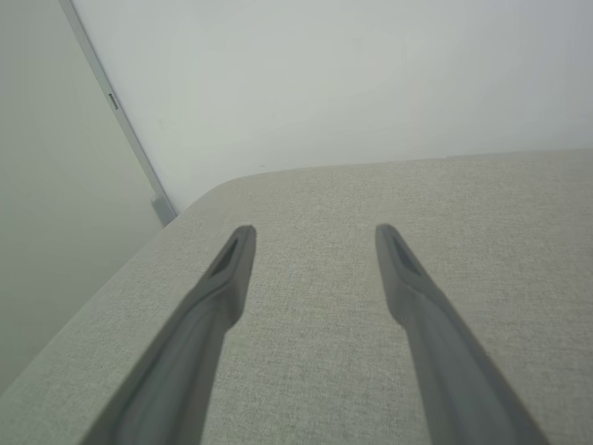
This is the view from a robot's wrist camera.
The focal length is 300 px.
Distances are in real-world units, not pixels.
- the spot at pixel x=566, y=42 to the spot at pixel x=428, y=67 dist: 22.3 cm.
- sensor-to-spot at pixel x=501, y=202 distance: 29.0 cm.
- the spot at pixel x=148, y=34 depth (from camera): 66.5 cm.
